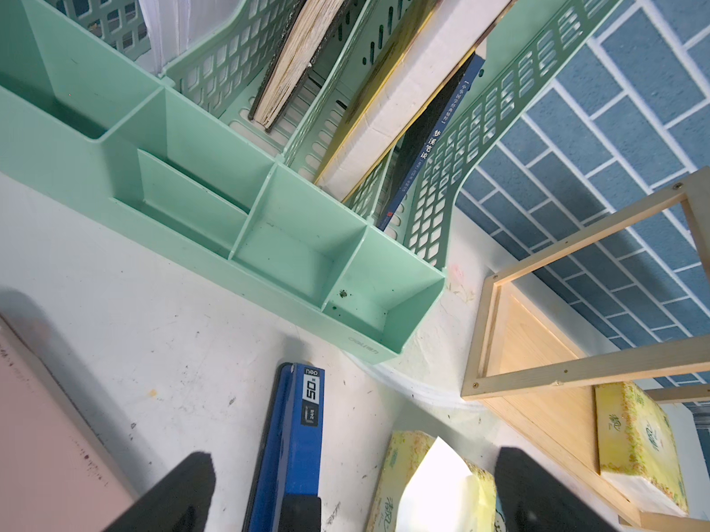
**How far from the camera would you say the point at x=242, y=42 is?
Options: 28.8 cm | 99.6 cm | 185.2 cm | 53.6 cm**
28.8 cm

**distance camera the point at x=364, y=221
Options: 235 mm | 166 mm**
235 mm

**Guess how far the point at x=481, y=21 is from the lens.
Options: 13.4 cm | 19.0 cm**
19.0 cm

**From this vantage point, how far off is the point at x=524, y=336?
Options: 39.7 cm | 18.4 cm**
39.7 cm

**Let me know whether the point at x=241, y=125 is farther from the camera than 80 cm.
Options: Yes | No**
No

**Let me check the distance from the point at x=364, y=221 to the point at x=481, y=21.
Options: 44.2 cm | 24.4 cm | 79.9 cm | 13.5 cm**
13.5 cm

